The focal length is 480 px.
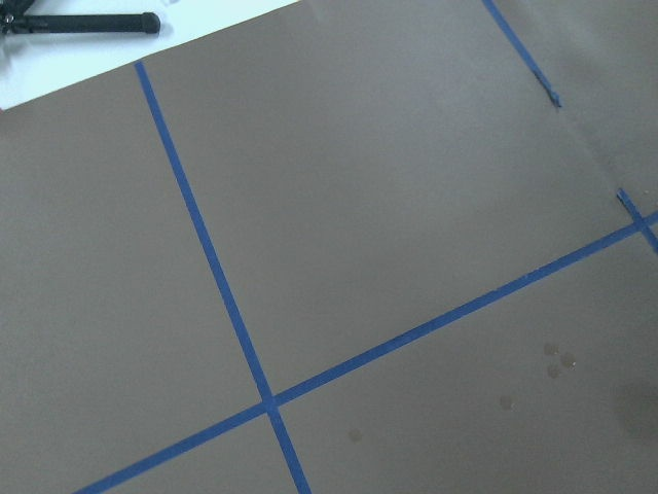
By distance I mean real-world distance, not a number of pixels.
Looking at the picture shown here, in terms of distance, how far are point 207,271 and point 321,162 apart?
16.1 cm

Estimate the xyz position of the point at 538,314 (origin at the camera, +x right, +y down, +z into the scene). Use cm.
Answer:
(19.6, 6.1, 45.0)

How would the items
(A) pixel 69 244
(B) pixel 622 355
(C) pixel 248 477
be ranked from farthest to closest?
(A) pixel 69 244 > (B) pixel 622 355 > (C) pixel 248 477

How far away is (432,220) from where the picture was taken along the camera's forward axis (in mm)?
479

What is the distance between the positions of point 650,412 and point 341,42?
483mm

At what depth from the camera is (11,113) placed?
0.52 m

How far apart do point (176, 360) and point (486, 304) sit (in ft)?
0.96

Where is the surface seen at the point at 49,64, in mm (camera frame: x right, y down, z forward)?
(-371, -246, 631)

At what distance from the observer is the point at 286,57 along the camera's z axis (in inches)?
21.28

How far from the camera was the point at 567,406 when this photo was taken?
424mm

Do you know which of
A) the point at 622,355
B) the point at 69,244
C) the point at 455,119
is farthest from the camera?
the point at 455,119

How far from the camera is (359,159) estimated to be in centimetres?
50.1

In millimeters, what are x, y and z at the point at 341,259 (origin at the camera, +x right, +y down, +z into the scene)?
(12, 10, 467)

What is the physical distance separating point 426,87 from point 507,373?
1.016ft

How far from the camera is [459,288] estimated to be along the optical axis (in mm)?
458

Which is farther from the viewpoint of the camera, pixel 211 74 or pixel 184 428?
pixel 211 74

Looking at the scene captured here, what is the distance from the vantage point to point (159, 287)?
0.46 meters

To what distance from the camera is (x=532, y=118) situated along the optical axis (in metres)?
0.52

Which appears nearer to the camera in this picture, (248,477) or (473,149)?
(248,477)

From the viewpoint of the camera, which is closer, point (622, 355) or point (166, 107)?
point (622, 355)

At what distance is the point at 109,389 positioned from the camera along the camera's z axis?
43.0 cm

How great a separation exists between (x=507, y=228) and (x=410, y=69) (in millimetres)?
209
